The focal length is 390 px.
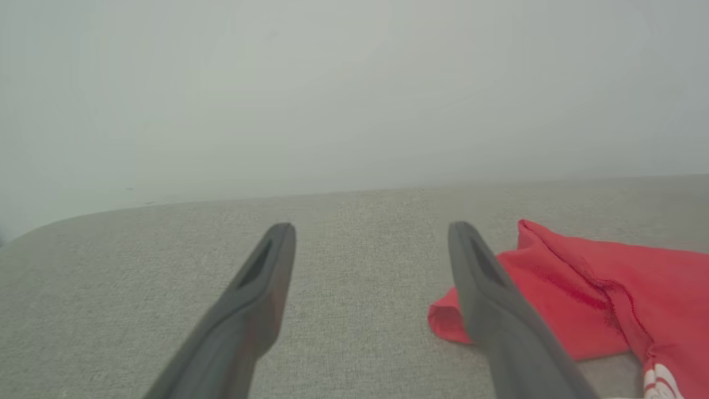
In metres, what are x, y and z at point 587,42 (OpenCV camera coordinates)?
(0.357, -0.242, 0.566)

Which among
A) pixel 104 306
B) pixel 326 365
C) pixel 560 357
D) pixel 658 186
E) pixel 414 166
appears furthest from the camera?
pixel 414 166

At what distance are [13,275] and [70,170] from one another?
1.124ft

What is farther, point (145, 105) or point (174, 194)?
point (174, 194)

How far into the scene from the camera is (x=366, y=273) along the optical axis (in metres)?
0.310

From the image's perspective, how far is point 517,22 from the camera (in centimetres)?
55.3

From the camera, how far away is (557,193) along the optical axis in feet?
1.376

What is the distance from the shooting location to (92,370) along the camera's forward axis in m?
0.249

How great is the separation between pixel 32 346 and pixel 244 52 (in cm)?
43.2

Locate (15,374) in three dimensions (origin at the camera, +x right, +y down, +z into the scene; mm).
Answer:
(-216, 112, 252)

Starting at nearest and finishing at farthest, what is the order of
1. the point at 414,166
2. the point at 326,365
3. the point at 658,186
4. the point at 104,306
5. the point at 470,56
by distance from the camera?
the point at 326,365
the point at 104,306
the point at 658,186
the point at 470,56
the point at 414,166

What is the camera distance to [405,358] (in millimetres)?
236

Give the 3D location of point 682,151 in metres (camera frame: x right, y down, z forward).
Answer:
(0.599, -0.088, 0.652)

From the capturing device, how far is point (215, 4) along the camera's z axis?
1.767 feet

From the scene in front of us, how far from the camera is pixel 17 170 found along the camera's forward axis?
25.32 inches

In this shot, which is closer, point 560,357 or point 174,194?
point 560,357

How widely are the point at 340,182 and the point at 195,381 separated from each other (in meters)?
0.595

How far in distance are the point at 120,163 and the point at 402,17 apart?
490mm

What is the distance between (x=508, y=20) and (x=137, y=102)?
1.832 ft

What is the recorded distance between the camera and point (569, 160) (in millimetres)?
651

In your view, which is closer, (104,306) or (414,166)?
(104,306)

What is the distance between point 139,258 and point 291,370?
7.98 inches

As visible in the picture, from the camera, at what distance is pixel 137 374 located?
0.243 m
